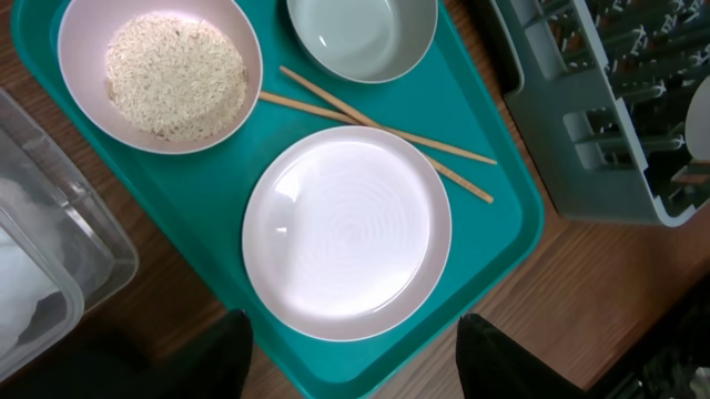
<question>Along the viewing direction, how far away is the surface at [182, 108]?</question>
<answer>around 26 cm</answer>
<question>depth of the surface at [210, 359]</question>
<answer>around 7 cm</answer>
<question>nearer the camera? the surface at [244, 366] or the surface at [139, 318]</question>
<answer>the surface at [244, 366]</answer>
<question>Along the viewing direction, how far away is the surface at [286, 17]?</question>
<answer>around 30 cm</answer>
